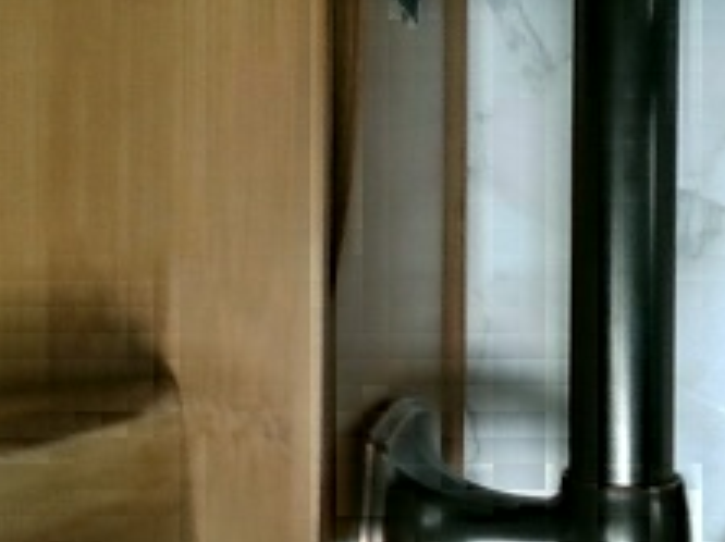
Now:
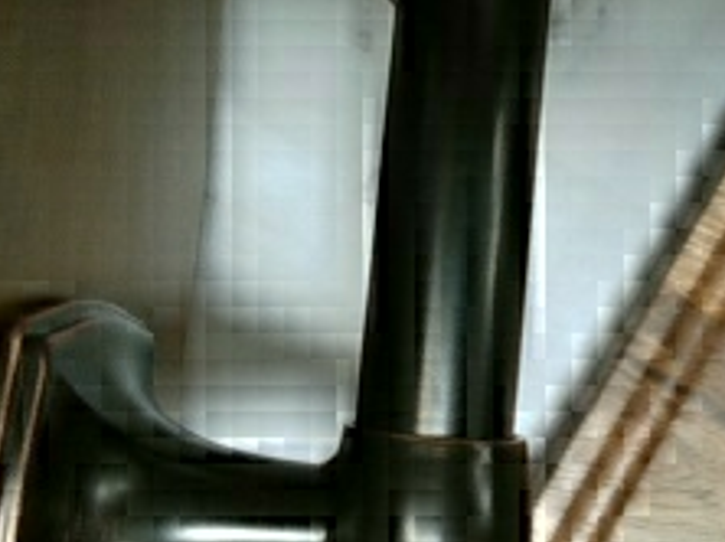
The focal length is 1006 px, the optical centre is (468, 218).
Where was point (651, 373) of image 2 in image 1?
out of view
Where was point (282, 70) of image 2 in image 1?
[548, 179]
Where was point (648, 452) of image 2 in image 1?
out of view
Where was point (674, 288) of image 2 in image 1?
out of view
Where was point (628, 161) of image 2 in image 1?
out of view
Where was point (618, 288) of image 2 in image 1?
out of view
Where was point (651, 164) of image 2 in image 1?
out of view
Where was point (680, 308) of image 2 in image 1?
out of view
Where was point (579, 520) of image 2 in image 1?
out of view
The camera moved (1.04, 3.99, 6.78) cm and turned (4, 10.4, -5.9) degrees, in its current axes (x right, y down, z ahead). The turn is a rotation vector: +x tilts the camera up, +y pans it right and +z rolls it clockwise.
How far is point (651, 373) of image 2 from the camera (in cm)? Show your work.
In image 1: out of view, so can't triangulate
Depth by eye ≈ 19.5 cm
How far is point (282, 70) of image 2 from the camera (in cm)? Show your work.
In image 1: (548, 179)
Lens distortion: small
Corrected for the turn = (548, 179) rotated by (-4, -10.4, 5.9) degrees = (365, 248)
Parallax in y = 248 - 70 = 178 px
Pixels from centre = 248 - 218 = 30 px
Depth = (focal length * move down - pixels from centre * move ahead) / parallax = (1006 * 3.99 - 30 * 6.78) / 178 = (4013.94 - 203.4) / 178 = 3810.54 / 178 = 21.4 cm
